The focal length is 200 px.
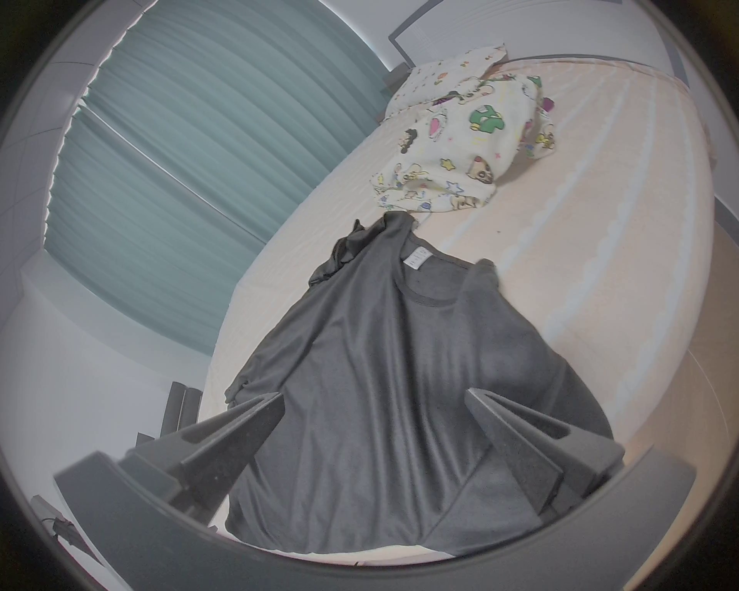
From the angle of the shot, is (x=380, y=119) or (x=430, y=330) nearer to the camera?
(x=430, y=330)

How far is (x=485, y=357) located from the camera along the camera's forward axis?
142 mm

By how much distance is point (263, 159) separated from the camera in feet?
3.85

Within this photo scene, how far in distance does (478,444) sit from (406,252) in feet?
0.76

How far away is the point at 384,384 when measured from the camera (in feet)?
0.63

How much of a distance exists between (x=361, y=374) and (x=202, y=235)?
6.096 ft

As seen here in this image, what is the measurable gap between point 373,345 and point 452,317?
9.4 centimetres

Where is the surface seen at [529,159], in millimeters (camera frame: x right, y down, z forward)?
(225, -191, 197)

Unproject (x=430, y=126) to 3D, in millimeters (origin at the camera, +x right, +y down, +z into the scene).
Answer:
(91, -252, 235)

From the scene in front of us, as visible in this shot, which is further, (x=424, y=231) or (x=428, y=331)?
(x=424, y=231)

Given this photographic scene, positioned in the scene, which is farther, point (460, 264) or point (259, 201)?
point (259, 201)

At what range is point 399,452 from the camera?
0.14m

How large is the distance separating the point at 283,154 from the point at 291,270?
1223mm

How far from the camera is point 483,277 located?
17.1cm

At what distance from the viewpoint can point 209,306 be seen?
1.72m

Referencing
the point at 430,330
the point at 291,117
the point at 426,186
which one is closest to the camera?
the point at 430,330

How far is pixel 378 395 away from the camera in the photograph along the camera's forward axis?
0.618 ft

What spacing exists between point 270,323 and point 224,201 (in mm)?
1388

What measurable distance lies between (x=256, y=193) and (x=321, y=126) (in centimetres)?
69.8

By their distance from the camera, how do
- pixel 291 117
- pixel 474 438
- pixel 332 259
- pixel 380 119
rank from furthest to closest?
pixel 380 119, pixel 291 117, pixel 332 259, pixel 474 438

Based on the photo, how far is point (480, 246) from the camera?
20.2cm

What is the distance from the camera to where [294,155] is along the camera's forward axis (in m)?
1.23

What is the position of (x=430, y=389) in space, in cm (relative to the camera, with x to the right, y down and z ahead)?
(5.3, 8.2, 16.0)
